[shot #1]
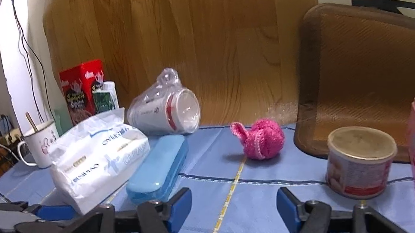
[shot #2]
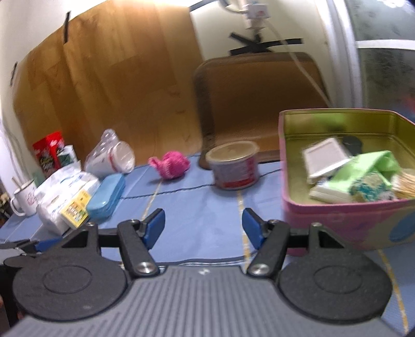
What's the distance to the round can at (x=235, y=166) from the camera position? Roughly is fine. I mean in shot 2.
29 centimeters
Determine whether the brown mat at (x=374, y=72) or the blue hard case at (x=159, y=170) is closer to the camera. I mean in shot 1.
the blue hard case
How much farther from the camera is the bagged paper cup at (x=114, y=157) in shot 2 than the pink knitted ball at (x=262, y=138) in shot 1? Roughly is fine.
17 centimeters
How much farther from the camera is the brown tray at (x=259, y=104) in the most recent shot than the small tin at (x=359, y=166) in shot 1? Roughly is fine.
27 centimeters
